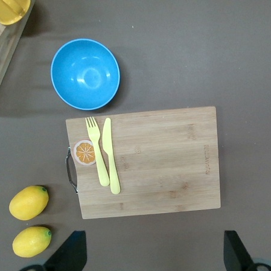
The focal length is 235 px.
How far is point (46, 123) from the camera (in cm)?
52.3
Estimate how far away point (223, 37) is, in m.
0.494
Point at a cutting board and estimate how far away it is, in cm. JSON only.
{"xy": [156, 160], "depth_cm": 52.8}
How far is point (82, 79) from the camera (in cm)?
49.3
